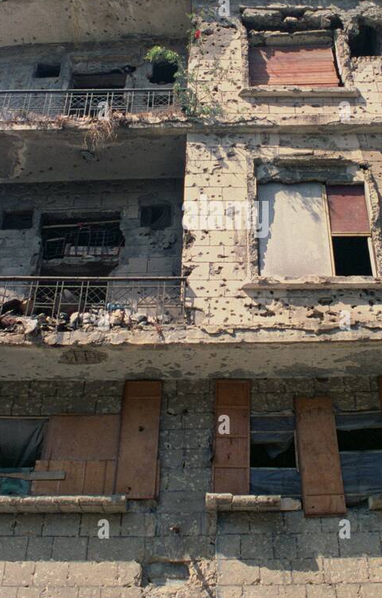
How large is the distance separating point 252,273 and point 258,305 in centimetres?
57

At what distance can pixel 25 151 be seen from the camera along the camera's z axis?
1286 centimetres

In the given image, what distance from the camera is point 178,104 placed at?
12.5 metres

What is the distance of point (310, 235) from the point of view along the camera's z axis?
34.9 ft

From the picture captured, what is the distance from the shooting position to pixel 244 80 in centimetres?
1223

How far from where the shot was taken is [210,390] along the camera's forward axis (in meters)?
10.4

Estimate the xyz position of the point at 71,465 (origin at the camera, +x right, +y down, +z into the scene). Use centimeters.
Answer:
(-178, 248, 1003)

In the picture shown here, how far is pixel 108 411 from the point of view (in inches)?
410

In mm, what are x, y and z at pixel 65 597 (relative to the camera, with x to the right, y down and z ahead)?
(-1664, 3977, 9095)

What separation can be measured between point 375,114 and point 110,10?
6.62 meters

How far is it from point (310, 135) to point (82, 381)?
231 inches

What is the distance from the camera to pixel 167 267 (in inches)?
485

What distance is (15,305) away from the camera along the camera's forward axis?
10.9m

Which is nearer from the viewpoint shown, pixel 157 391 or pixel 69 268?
pixel 157 391

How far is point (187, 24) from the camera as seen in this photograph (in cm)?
1428

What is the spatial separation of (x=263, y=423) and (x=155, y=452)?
172cm

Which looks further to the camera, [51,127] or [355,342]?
[51,127]

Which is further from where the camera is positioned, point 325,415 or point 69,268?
point 69,268

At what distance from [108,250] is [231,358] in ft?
13.4

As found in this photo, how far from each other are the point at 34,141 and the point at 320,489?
8161 millimetres

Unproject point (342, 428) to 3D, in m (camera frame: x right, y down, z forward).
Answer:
(2.37, 2.01, 10.20)
